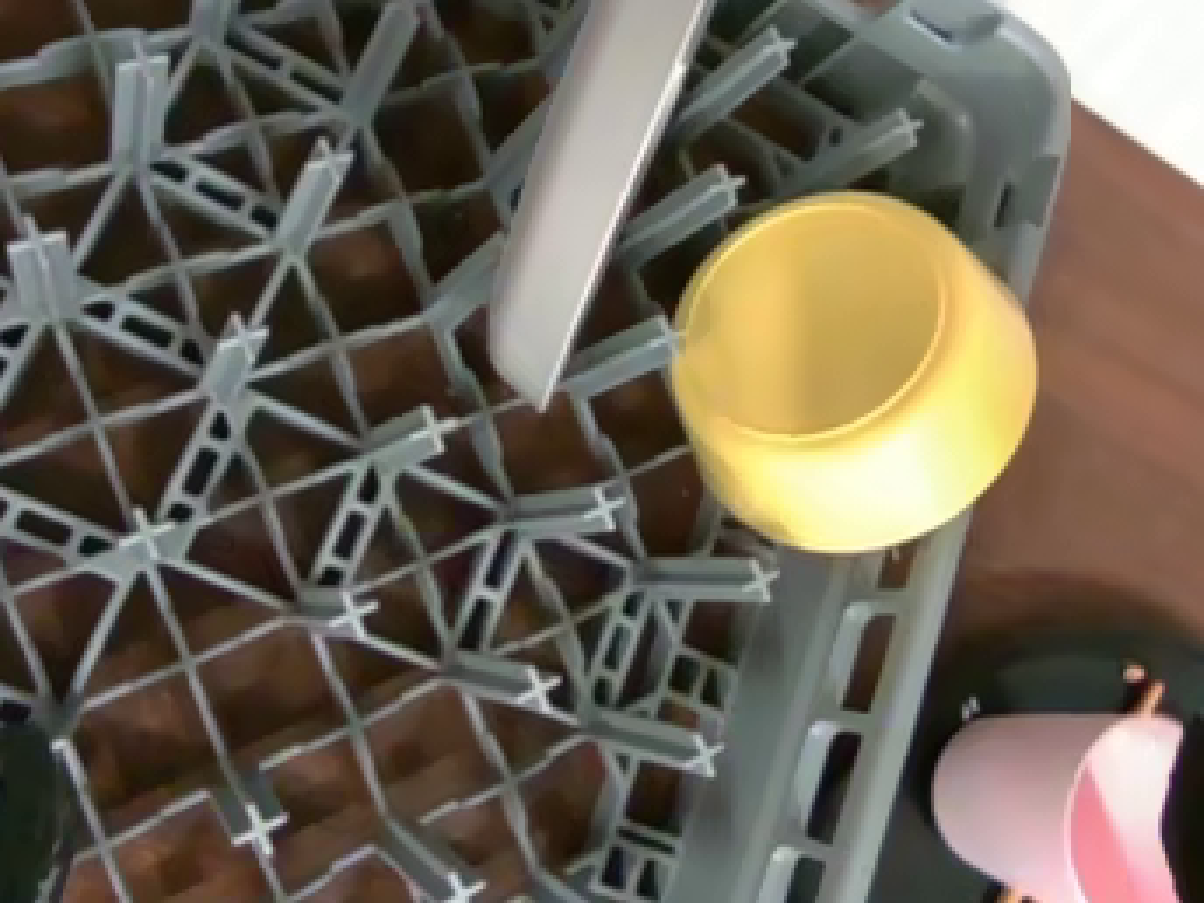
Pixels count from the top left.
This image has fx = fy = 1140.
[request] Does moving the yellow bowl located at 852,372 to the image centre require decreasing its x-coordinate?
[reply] yes
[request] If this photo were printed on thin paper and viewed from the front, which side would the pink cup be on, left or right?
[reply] right
